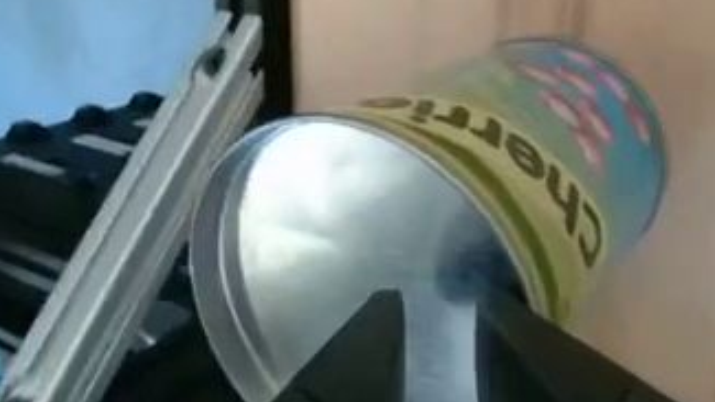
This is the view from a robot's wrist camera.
(1) Distance from camera to the surface at (80, 181): does it exceed 10 inches? (Y/N)
Solution: Y
(2) At which pixel can you see a green-labelled can, and how far away, in inches?
Solution: (529, 170), 4 inches
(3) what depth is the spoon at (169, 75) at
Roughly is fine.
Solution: I can't see the spoon here.
(4) Report the depth value at the surface at (562, 400). Roughly is fine.
Solution: 3 inches
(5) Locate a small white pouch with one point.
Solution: I can't spot any small white pouch.
